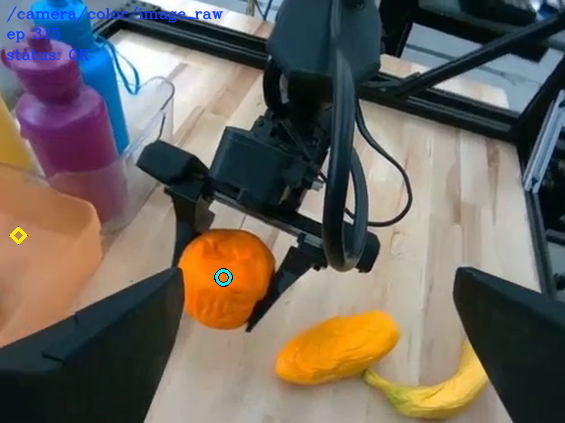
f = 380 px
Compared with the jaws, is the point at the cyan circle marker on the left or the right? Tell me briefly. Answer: I'd say left.
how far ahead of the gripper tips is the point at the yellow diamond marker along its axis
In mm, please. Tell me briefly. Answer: Roughly 268 millimetres.
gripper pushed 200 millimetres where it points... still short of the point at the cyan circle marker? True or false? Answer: false
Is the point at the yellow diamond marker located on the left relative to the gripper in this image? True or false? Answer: true
